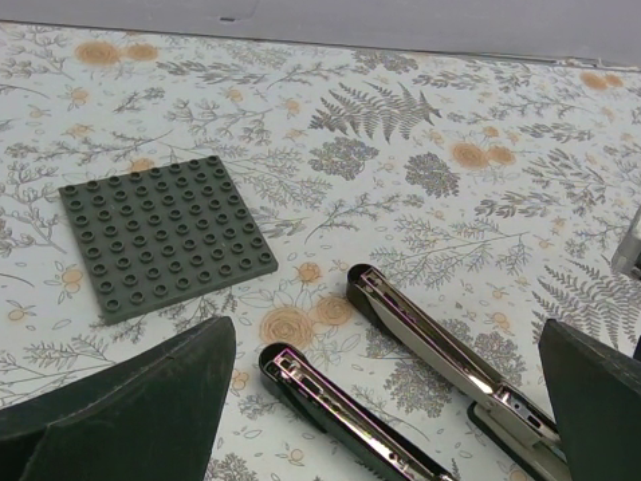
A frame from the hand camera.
grip width for the dark grey studded plastic brick near (166, 236): 12 cm
the dark grey studded plastic brick near (166, 236) depth: 40 cm
